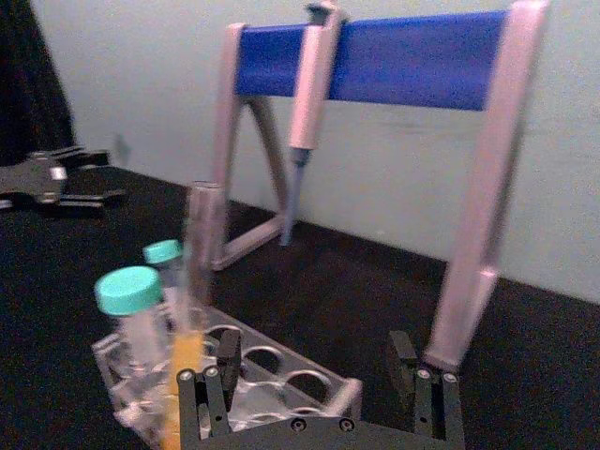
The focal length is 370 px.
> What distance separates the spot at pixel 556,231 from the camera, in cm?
38.1
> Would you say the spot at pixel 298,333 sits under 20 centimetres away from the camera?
No.
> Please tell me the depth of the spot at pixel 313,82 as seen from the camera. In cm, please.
31.6
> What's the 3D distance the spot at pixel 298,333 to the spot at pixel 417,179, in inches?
9.3
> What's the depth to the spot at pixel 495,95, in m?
0.254
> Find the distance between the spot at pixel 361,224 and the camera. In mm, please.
525
